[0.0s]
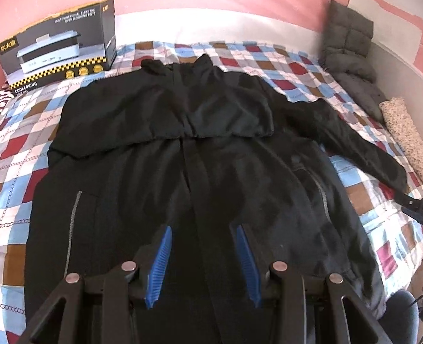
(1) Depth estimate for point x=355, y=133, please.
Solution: About 41.4 centimeters
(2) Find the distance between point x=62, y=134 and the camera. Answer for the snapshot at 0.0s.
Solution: About 25.6 centimeters
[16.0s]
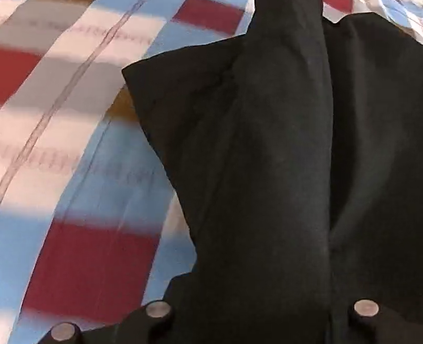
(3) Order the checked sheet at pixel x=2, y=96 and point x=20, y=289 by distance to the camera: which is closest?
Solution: Point x=20, y=289
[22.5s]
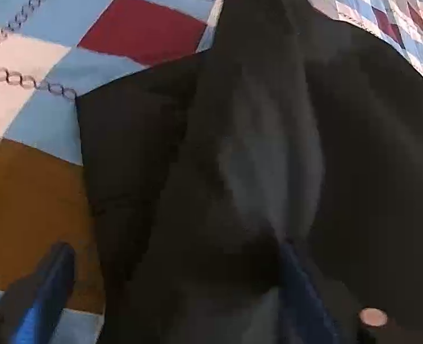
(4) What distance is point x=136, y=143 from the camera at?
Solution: About 15.4 centimeters
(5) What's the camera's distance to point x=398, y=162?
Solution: About 16.0 centimeters
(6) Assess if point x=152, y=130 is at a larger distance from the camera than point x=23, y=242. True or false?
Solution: True
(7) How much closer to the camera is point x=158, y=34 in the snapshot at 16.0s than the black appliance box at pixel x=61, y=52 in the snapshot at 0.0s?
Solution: 7.7 centimeters
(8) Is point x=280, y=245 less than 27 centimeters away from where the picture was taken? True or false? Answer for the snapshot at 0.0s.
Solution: True
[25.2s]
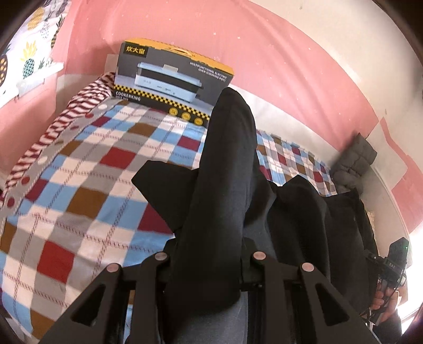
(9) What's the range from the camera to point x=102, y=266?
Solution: About 19.8 centimeters
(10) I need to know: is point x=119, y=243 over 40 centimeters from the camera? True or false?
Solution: False
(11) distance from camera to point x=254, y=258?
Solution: About 7.9 centimeters
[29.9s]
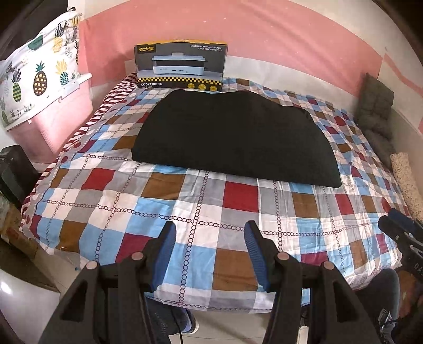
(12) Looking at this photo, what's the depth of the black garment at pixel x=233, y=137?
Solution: About 35.4 centimeters
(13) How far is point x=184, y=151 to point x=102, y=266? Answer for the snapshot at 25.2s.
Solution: About 38.9 centimeters
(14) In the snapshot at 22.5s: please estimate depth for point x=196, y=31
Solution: About 24.3 centimeters
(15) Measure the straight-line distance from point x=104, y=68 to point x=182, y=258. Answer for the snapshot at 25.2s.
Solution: About 95.0 centimeters
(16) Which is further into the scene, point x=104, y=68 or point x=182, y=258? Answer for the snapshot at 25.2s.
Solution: Point x=104, y=68
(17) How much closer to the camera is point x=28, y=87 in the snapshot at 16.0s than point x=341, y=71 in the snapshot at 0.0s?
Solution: 48.4 centimeters
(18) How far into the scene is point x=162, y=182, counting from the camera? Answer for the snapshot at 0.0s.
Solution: About 24.2 centimeters
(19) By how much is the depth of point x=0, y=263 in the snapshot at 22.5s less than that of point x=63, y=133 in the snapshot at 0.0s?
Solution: 14.1 centimeters
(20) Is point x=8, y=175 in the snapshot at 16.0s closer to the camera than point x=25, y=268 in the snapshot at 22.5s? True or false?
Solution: False
